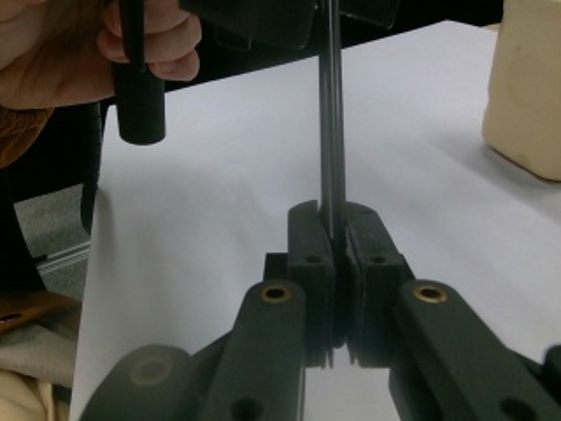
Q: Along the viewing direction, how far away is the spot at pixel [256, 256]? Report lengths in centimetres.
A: 23.6 centimetres
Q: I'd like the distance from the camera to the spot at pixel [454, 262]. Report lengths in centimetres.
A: 20.7 centimetres
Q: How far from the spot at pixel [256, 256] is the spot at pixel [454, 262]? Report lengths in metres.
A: 0.115 metres
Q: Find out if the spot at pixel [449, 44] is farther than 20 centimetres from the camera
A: yep
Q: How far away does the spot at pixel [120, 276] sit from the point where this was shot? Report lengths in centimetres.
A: 24.3 centimetres
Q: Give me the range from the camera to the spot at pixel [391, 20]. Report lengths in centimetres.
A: 13.2 centimetres
